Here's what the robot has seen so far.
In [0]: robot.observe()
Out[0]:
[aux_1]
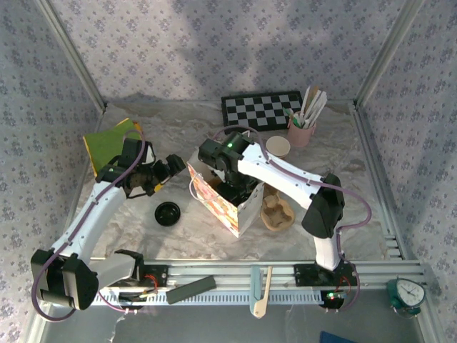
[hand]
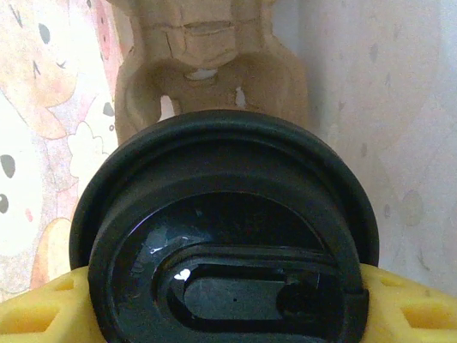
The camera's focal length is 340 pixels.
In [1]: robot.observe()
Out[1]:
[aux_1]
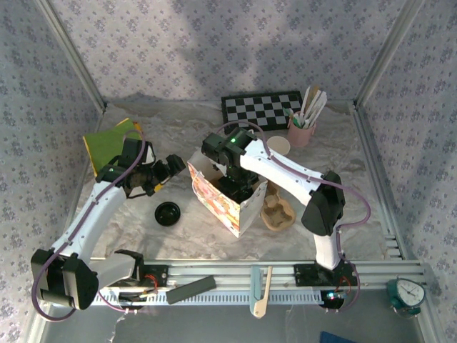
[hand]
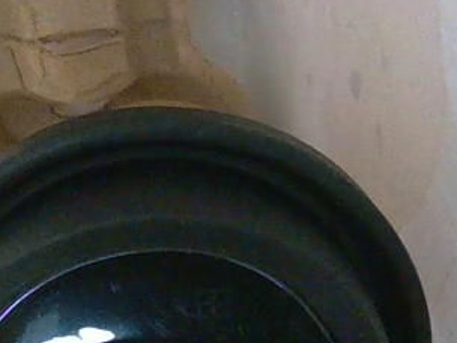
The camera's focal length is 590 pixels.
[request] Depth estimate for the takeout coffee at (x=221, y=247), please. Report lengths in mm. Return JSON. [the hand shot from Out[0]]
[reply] {"estimate_mm": 75}
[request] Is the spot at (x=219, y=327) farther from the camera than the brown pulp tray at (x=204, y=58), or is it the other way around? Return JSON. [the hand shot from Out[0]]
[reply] {"estimate": "brown pulp tray at (x=204, y=58)"}
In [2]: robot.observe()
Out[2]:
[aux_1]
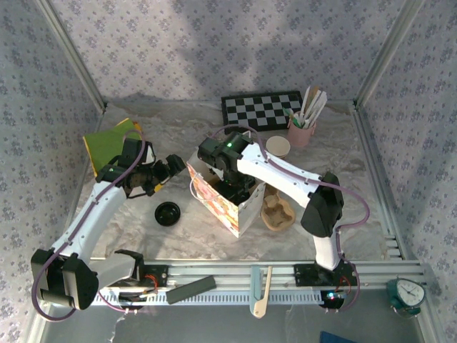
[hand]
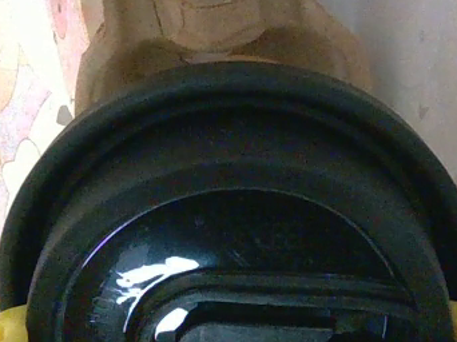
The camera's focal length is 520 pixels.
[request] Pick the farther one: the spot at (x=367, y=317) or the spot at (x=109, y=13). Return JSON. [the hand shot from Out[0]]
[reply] {"estimate": "spot at (x=109, y=13)"}
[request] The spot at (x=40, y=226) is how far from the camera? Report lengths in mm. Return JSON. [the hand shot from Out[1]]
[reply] {"estimate_mm": 74}
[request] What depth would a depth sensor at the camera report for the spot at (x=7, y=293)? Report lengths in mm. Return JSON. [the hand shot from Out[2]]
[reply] {"estimate_mm": 95}
